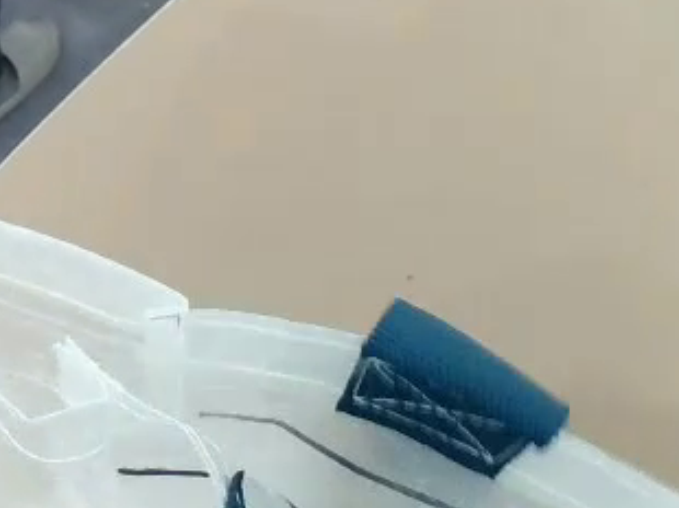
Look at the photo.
**Question:** How far does the camera sit from pixel column 112, row 22?
**Answer:** About 1.53 m

**Question:** how far away is pixel column 528, row 147 from pixel column 401, row 143
**Answer:** About 0.09 m

**Question:** Estimate the distance between the camera and pixel column 406, row 195.
**Answer:** About 0.46 m

